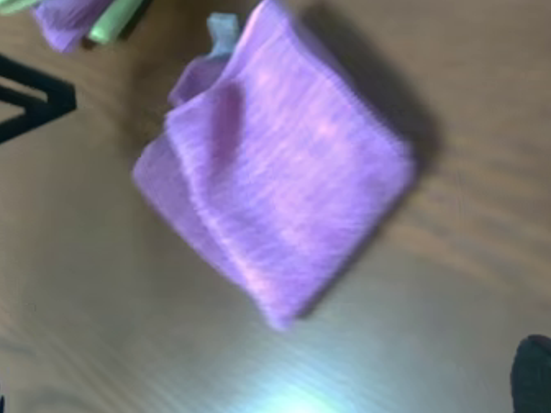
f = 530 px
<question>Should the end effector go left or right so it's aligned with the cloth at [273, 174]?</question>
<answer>right</answer>
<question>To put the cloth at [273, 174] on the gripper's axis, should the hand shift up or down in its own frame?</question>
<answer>down</answer>
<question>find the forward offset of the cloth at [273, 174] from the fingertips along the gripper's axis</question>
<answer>about 0.215 m</answer>
